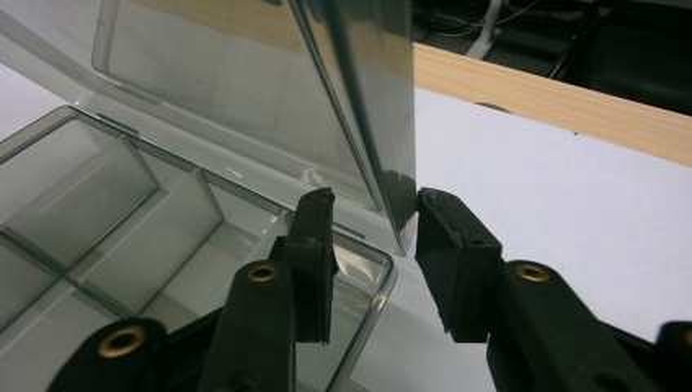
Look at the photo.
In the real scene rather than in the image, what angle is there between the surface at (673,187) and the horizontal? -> 0 deg
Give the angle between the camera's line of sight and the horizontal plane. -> 53 deg
